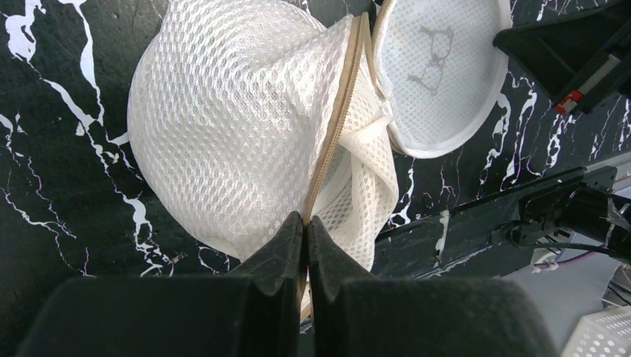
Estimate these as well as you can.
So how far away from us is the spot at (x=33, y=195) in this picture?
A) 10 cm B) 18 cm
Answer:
B
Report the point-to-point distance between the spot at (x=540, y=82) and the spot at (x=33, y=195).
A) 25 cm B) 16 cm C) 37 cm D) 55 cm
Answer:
C
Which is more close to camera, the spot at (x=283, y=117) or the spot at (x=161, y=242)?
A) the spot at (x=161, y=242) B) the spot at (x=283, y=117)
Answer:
B
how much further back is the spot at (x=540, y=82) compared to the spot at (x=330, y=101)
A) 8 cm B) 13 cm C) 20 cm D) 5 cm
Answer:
B
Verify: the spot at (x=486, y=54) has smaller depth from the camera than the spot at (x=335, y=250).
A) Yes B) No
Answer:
B
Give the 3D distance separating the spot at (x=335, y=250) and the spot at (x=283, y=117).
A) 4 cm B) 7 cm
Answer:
B
